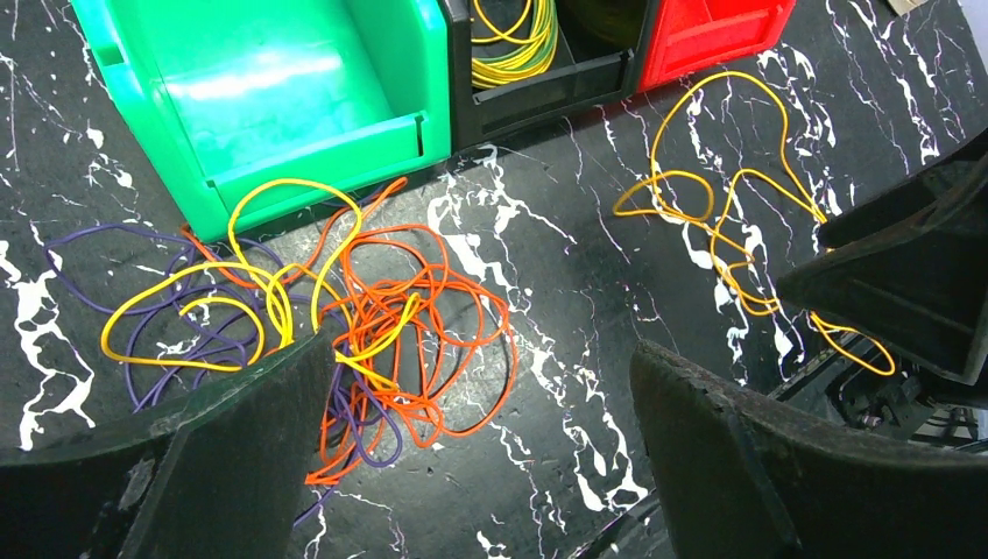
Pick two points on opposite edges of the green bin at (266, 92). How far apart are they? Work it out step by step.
Physical size ≈ 12.4 cm
Edge pixels: (125, 120), (449, 120)
Apparent size = 449 - 125 = 324 px
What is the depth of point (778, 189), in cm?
36.0
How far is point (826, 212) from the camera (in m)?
0.374
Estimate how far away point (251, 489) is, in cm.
10.0
